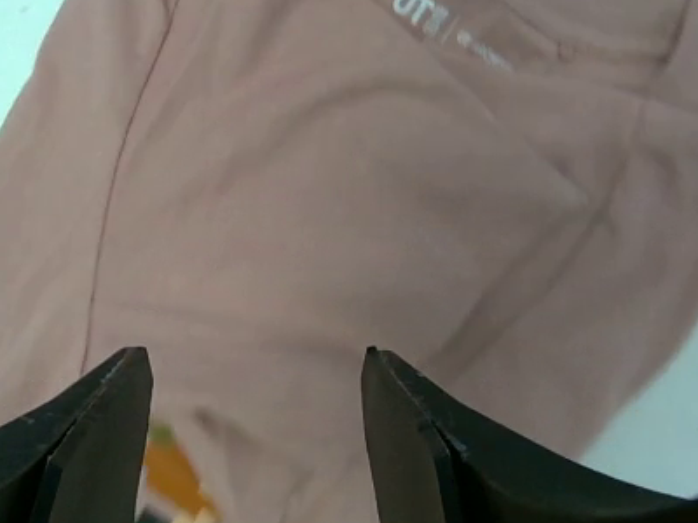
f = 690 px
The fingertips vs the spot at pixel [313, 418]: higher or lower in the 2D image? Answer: The fingertips are higher in the 2D image.
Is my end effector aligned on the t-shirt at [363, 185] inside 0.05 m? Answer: no
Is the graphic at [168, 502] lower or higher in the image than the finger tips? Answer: In the image, the graphic at [168, 502] appears lower than the finger tips.
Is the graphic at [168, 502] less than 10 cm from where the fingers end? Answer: no
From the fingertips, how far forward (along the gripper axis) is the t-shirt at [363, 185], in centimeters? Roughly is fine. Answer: About 12 cm, forward only.
